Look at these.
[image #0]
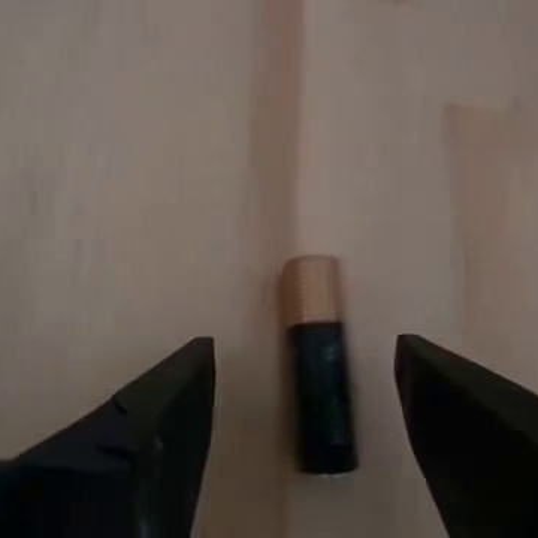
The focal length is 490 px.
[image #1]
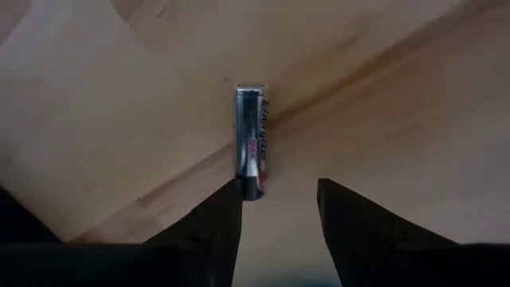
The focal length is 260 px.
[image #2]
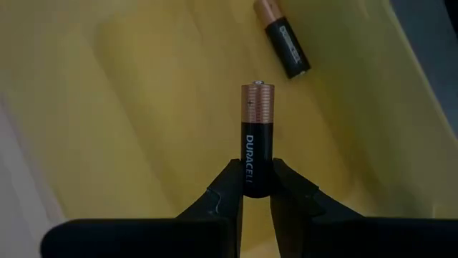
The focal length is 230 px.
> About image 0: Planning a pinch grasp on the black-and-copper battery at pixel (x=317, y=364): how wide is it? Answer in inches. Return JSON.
{"result_in": 0.5}
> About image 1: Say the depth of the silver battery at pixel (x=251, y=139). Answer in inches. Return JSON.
{"result_in": 4.0}
